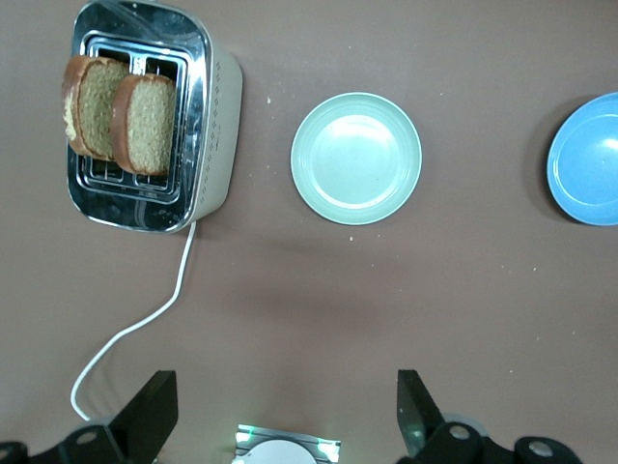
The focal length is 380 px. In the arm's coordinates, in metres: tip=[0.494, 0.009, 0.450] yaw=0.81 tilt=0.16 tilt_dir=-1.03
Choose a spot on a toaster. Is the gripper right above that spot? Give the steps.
Toaster: at (159, 39)
Going straight down, the gripper lands at: (317, 208)
Error right in the picture ≈ -0.157 m
Error up in the picture ≈ 0.210 m
Picture right, in the arm's axes = (cos(yaw), sin(yaw)) = (cos(0.81), sin(0.81)) = (0.689, 0.724)
Picture up, in the arm's axes = (-sin(yaw), cos(yaw)) = (-0.724, 0.689)
Move = error right × picture right + error up × picture up = -0.157 × (0.689, 0.724) + 0.210 × (-0.724, 0.689) = (-0.260, 0.031) m
New position = tip + move = (0.494, 0.009) + (-0.260, 0.031) = (0.234, 0.040) m
Distance to move = √((-0.260)² + 0.031²) = 0.262 m
Lined up (within 0.02 m)? 0.262 ≥ 0.02, so no
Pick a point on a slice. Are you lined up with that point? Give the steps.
Slice: at (145, 101)
Going straight down, the gripper lands at: (317, 208)
Error right in the picture ≈ -0.170 m
Error up in the picture ≈ 0.145 m
Picture right, in the arm's axes = (cos(yaw), sin(yaw)) = (cos(0.81), sin(0.81)) = (0.689, 0.724)
Picture up, in the arm's axes = (-sin(yaw), cos(yaw)) = (-0.724, 0.689)
Move = error right × picture right + error up × picture up = -0.170 × (0.689, 0.724) + 0.145 × (-0.724, 0.689) = (-0.222, -0.023) m
New position = tip + move = (0.494, 0.009) + (-0.222, -0.023) = (0.272, -0.014) m
Distance to move = √((-0.222)² + (-0.023)²) = 0.223 m
Lined up (within 0.02 m)? 0.223 ≥ 0.02, so no
